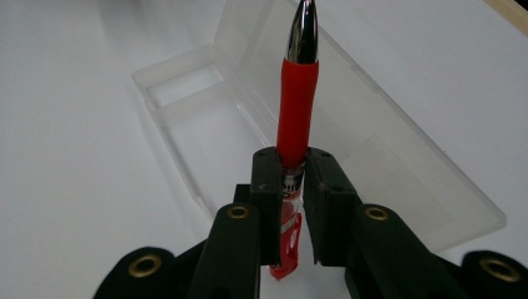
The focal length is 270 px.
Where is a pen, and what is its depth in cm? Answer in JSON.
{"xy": [299, 72], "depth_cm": 8.1}
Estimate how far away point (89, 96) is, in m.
0.223
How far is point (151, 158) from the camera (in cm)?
20.0
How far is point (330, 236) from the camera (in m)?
0.074
